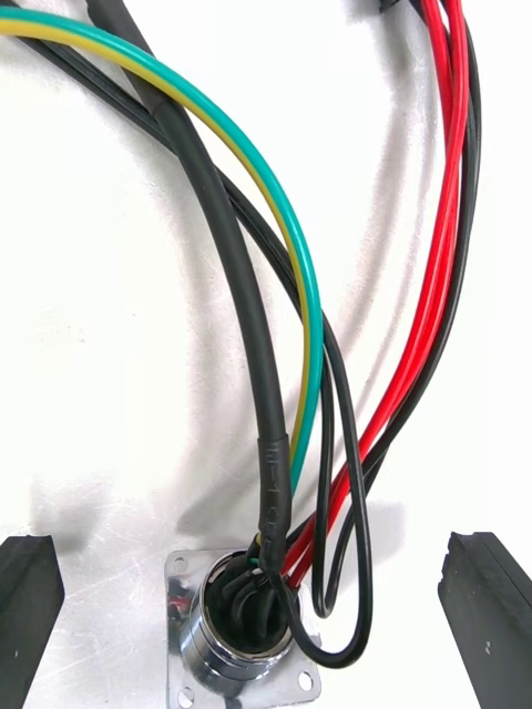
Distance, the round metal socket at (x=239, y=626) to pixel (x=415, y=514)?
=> about 56 mm
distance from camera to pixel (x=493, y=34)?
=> about 94 mm
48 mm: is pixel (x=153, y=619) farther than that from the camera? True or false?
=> true
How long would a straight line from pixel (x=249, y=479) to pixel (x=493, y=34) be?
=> about 117 mm
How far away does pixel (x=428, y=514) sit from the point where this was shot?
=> about 121 mm
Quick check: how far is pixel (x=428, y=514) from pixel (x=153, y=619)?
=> about 82 mm
